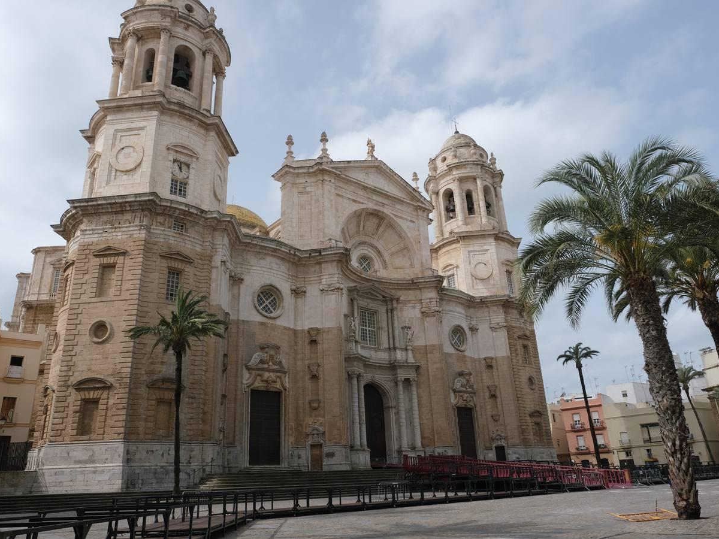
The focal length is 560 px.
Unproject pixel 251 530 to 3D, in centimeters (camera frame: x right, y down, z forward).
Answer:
(-232, 563, 1208)

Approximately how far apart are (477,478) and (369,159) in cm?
2379

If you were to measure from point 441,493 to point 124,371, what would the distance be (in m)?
13.8

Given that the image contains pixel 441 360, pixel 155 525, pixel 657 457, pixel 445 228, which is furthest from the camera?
pixel 657 457

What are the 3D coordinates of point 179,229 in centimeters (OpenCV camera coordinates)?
(-834, -187, 2591)

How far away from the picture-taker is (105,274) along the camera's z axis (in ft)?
80.5

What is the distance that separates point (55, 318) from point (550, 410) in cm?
6150

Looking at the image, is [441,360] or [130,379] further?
[441,360]

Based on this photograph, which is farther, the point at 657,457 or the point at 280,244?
the point at 657,457

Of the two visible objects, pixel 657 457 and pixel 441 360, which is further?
pixel 657 457

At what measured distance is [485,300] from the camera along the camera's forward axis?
41602 millimetres

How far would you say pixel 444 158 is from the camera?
47831 mm

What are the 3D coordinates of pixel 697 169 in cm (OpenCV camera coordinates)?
(897, -267, 1502)

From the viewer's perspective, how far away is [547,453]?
39330 millimetres

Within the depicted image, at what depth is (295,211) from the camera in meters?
34.0

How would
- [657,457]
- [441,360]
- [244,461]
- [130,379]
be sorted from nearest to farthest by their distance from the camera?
[130,379] < [244,461] < [441,360] < [657,457]

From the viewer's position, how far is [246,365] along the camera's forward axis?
28.2 m

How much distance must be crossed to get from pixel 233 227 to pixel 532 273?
16.0m

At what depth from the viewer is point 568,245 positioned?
50.6 feet

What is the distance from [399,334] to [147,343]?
1763 cm

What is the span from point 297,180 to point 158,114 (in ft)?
30.6

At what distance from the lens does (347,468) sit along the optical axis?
28354 millimetres

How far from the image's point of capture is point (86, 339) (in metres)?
23.2
